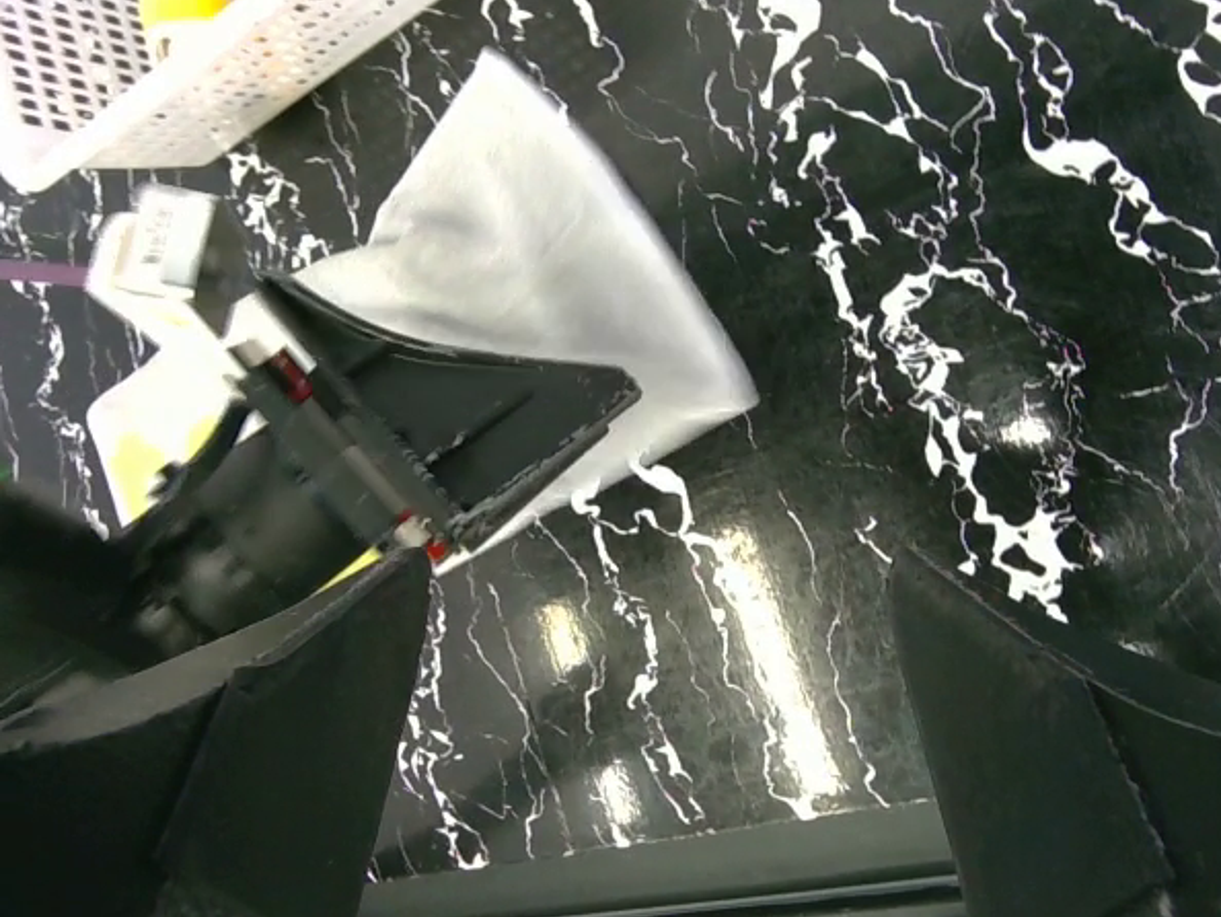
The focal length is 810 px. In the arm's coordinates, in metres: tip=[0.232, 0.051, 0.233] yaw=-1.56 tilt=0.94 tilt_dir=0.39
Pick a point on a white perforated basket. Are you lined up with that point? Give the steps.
White perforated basket: at (157, 105)
Spot straight below the gripper: (897, 499)
Gap right in the picture ≈ -0.336 m
Gap up in the picture ≈ 0.196 m
Picture right, in the arm's axes = (cos(yaw), sin(yaw)) = (cos(-1.56), sin(-1.56)) = (0.011, -1.000)
Picture up, in the arm's axes = (-sin(yaw), cos(yaw)) = (1.000, 0.011)
Move = gap right * picture right + gap up * picture up = -0.336 * (0.011, -1.000) + 0.196 * (1.000, 0.011) = (0.192, 0.338) m
Goal = tip + move = (0.232, 0.051) + (0.192, 0.338) = (0.424, 0.389) m
Length of the move = sqrt(0.192^2 + 0.338^2) = 0.389 m
Lined up (within 0.02 m)? 0.389 >= 0.02, so no
